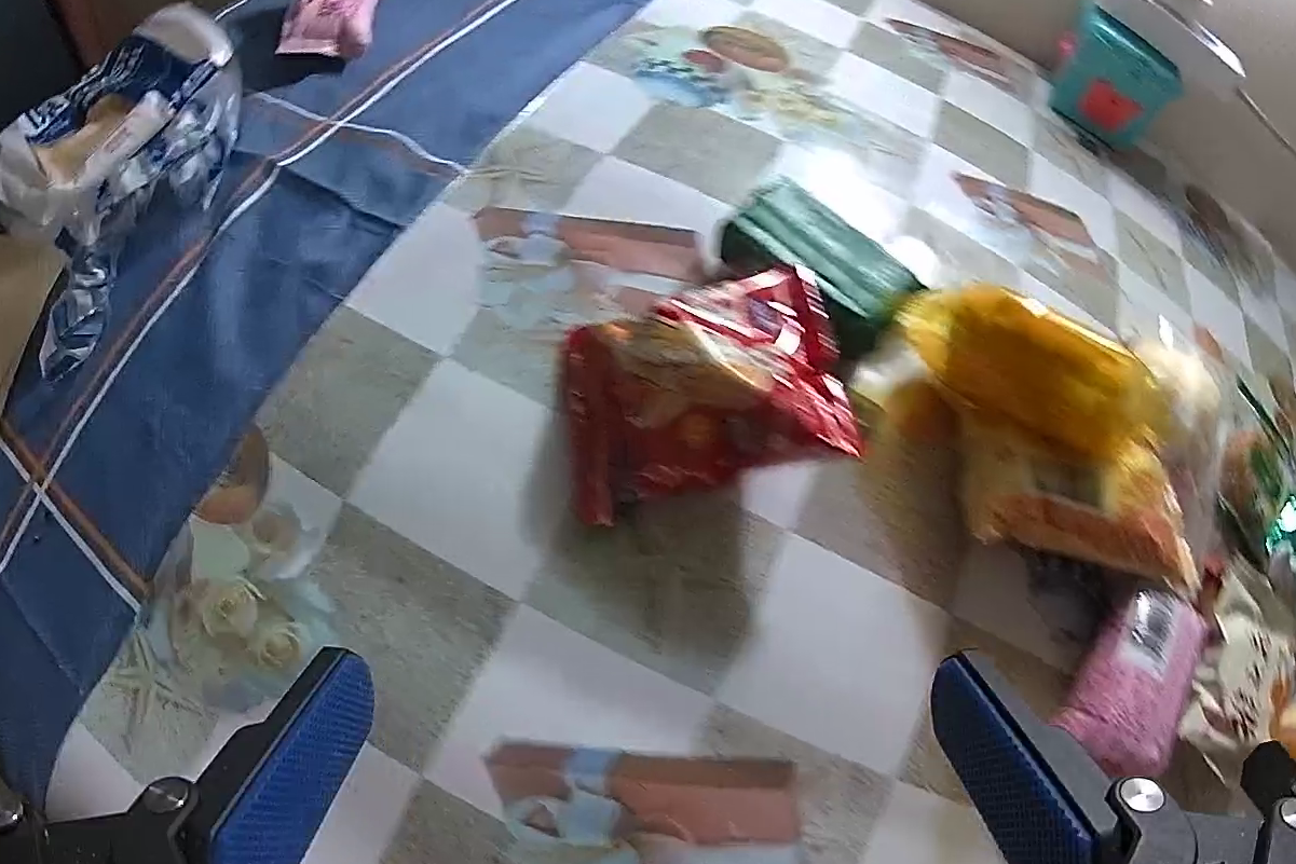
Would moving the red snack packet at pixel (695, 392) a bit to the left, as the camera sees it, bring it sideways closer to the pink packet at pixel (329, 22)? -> yes
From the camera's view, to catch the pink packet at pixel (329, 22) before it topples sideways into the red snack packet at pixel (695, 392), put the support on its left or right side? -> right
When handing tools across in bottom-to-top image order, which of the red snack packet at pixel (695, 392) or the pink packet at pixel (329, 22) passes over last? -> the pink packet
